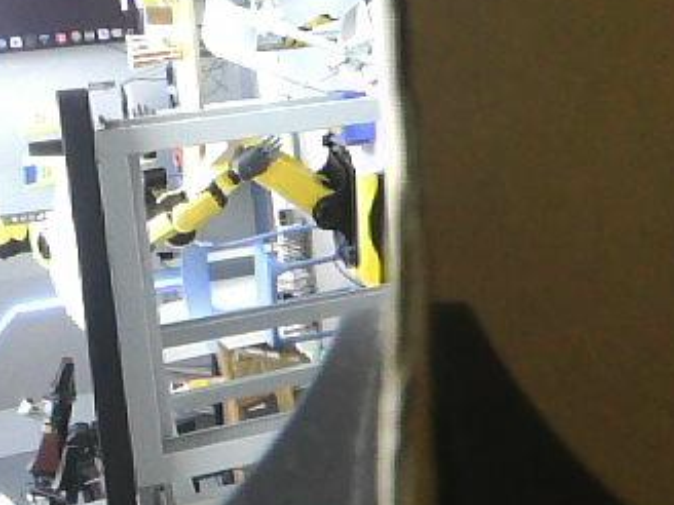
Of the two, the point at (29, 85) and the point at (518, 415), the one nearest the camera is the point at (518, 415).
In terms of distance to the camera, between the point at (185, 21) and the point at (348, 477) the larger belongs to the point at (185, 21).
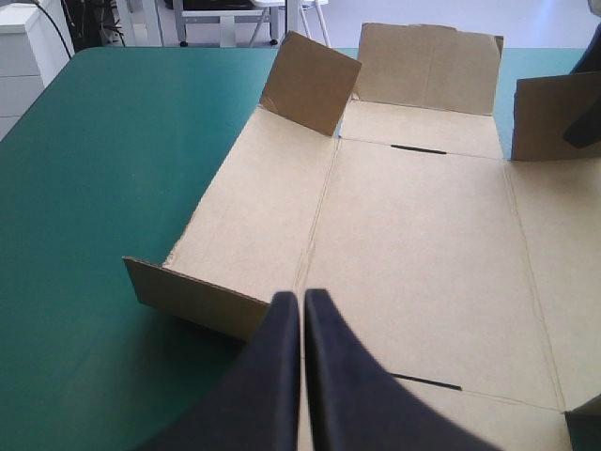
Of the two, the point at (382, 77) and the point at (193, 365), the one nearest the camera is the point at (193, 365).
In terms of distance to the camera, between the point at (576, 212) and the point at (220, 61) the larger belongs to the point at (220, 61).
